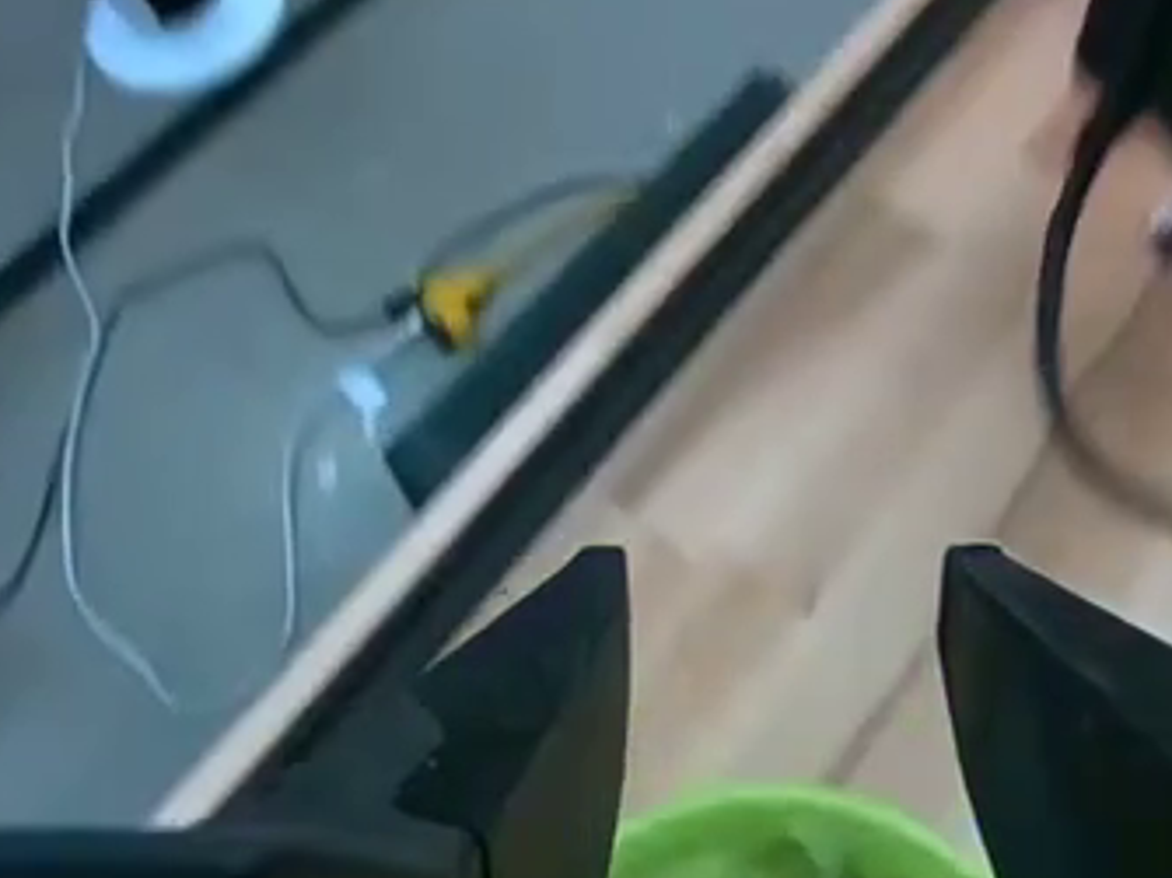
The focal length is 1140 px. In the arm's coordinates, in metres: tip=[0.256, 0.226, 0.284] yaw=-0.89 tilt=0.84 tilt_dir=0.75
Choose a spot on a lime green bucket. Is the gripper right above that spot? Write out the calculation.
Lime green bucket: pixel (750, 844)
Going straight down, the gripper lands at: (796, 849)
Offset right in the picture ≈ -0.013 m
Offset up in the picture ≈ 0.003 m
Picture right, in the arm's axes = (cos(yaw), sin(yaw)) = (cos(-0.89), sin(-0.89)) = (0.629, -0.777)
Picture up, in the arm's axes = (-sin(yaw), cos(yaw)) = (0.777, 0.629)
Move = offset right × picture right + offset up × picture up = -0.013 × (0.629, -0.777) + 0.003 × (0.777, 0.629) = (-0.006, 0.012) m
New position = tip + move = (0.256, 0.226) + (-0.006, 0.012) = (0.250, 0.238) m
Distance to move = √((-0.006)² + 0.012²) = 0.013 m
Lined up (within 0.02 m)? 0.013 < 0.02, so yes
